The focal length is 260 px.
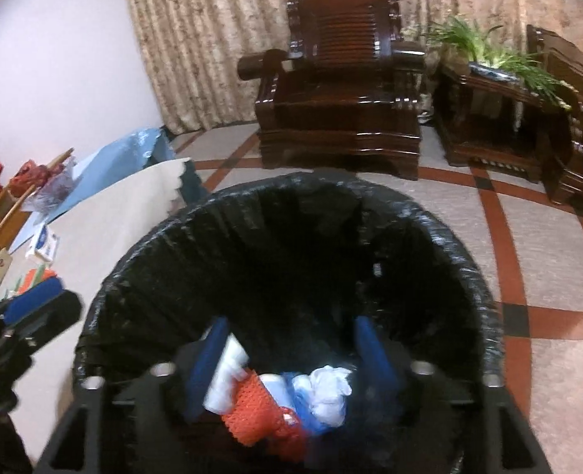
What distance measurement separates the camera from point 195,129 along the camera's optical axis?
2.256 metres

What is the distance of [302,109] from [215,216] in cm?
97.3

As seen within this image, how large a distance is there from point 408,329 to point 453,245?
9.5 cm

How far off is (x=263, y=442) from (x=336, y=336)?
0.181 metres

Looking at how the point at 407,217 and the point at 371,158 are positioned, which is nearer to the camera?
the point at 407,217

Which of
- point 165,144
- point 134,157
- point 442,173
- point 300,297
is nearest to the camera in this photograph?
point 300,297

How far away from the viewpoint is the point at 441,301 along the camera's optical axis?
0.164m

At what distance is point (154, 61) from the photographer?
1782 mm

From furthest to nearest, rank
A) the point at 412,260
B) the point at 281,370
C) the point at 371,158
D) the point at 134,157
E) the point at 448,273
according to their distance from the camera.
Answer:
the point at 371,158 → the point at 134,157 → the point at 281,370 → the point at 412,260 → the point at 448,273

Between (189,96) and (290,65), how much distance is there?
1.157 m

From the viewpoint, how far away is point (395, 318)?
0.225 metres

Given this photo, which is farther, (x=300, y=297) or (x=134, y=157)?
(x=134, y=157)

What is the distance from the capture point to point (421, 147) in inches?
50.35

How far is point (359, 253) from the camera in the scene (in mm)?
233

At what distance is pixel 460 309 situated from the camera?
142 millimetres

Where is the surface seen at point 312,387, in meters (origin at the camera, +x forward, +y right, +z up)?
(0.311, 0.030, -0.207)

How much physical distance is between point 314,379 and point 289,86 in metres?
1.338

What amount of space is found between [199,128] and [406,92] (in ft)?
6.516

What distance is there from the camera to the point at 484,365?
0.336ft

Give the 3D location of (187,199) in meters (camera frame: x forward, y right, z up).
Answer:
(0.501, -0.217, 0.081)

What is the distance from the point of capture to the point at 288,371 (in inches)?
13.80

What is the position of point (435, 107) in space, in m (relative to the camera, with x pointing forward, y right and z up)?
(1.350, 0.950, 0.880)

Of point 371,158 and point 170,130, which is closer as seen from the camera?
point 371,158
